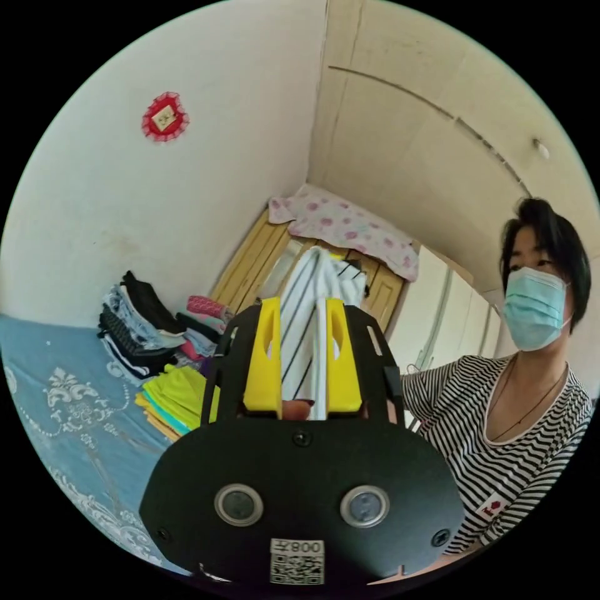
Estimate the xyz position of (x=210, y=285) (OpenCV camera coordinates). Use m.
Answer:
(-1.184, -0.241, 2.053)

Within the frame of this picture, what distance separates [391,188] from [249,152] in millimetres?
2392

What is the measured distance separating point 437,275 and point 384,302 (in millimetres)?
1080

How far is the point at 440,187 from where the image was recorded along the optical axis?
183.5 centimetres

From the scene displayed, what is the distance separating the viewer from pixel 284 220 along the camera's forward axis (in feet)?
7.470

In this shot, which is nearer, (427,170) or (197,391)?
(197,391)

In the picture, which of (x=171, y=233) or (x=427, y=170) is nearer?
(x=171, y=233)

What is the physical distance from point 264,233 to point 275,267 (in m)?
0.524

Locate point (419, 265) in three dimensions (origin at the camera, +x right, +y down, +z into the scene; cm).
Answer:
(174.1, -58.2, 226.0)

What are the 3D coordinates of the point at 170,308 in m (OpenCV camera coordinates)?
(-1.311, 0.036, 1.442)

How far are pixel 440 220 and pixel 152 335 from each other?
401.2 cm

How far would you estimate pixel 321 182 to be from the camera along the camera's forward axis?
308.7cm

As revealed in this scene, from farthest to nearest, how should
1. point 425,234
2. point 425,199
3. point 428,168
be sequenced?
point 425,234 → point 425,199 → point 428,168

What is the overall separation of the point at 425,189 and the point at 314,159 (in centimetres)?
202.0

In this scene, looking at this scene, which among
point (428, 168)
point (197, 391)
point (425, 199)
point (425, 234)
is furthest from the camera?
point (425, 234)

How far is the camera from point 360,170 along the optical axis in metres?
2.415

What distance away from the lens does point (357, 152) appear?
209.4 centimetres

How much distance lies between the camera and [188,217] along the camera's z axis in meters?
1.183

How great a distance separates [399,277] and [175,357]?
2778mm

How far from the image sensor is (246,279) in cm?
215.6

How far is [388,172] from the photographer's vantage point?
2155 mm

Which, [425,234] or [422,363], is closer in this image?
[422,363]

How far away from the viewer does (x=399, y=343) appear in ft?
6.861
